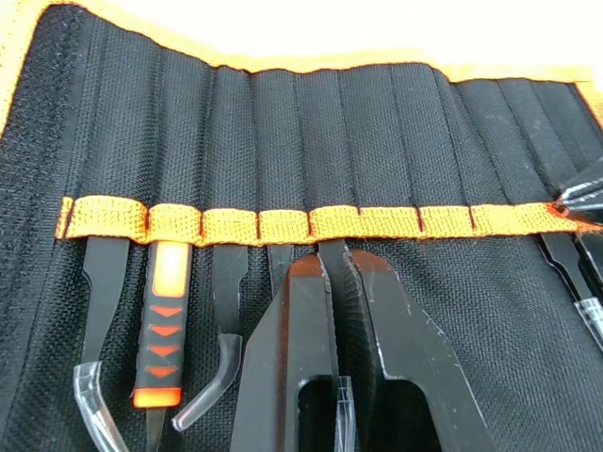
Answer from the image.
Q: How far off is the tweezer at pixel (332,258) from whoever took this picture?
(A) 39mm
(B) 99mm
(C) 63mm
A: (B)
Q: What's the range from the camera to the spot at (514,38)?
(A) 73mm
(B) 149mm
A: (B)
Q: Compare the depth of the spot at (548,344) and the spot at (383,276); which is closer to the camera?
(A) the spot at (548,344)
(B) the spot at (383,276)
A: (B)
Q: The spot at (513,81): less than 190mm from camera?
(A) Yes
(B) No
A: (A)
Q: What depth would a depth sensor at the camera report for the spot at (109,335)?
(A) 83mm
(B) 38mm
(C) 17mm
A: (A)
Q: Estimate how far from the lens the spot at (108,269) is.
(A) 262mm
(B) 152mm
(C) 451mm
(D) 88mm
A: (D)
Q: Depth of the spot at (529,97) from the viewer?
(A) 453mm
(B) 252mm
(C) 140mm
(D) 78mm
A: (C)
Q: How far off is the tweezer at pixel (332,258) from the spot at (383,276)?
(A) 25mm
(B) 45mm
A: (A)
